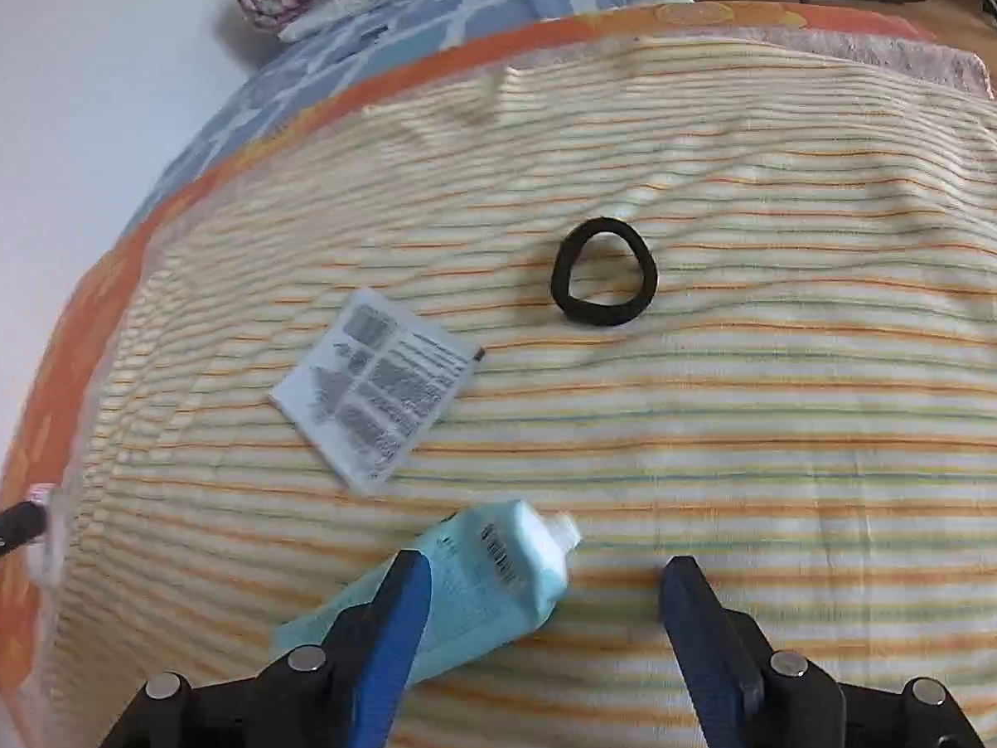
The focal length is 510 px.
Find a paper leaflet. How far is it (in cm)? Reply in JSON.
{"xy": [377, 391], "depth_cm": 17.0}
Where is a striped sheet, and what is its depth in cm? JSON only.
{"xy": [825, 433], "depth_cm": 12.1}
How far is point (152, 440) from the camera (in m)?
0.216
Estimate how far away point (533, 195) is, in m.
0.192
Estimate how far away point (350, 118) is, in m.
0.278
